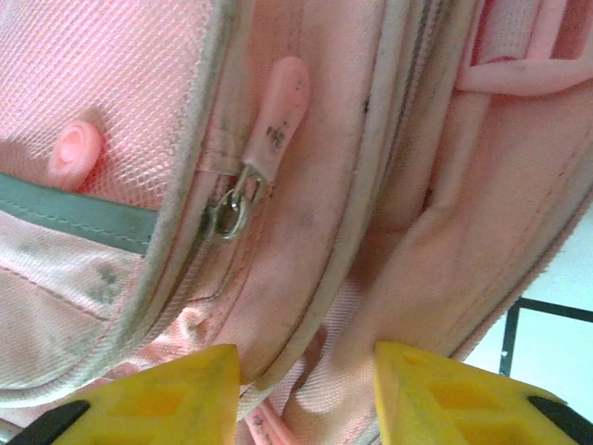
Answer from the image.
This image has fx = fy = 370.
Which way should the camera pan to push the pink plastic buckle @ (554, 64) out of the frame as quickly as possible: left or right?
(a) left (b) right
(a)
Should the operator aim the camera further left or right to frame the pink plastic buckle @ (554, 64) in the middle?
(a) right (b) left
(a)
